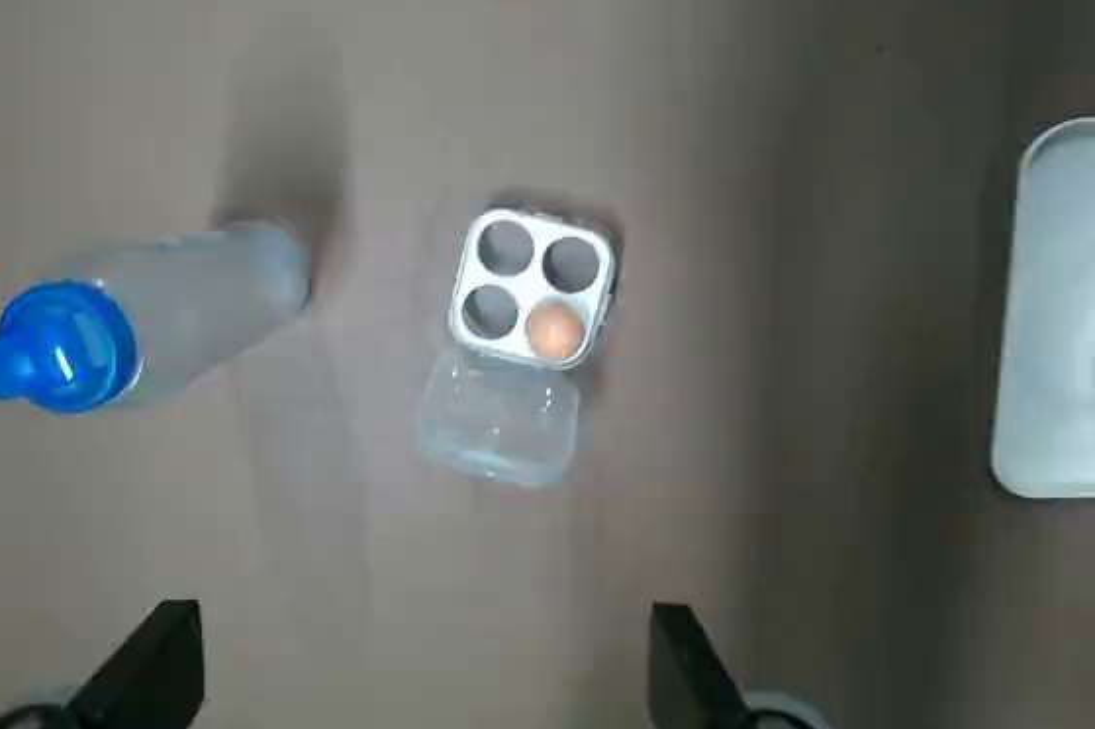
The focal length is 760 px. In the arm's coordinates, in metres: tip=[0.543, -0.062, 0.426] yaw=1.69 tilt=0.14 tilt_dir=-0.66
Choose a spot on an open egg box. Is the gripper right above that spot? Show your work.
Open egg box: at (527, 291)
Going straight down, the gripper lands at: (522, 315)
Gap right in the picture ≈ 0.004 m
Gap up in the picture ≈ 0.017 m
Picture right, in the arm's axes = (cos(yaw), sin(yaw)) = (cos(1.69), sin(1.69)) = (-0.119, 0.993)
Picture up, in the arm's axes = (-sin(yaw), cos(yaw)) = (-0.993, -0.119)
Move = gap right × picture right + gap up × picture up = 0.004 × (-0.119, 0.993) + 0.017 × (-0.993, -0.119) = (-0.017, 0.002) m
New position = tip + move = (0.543, -0.062) + (-0.017, 0.002) = (0.526, -0.060) m
Distance to move = √((-0.017)² + 0.002²) = 0.017 m
Lined up (within 0.02 m)? 0.017 < 0.02, so yes
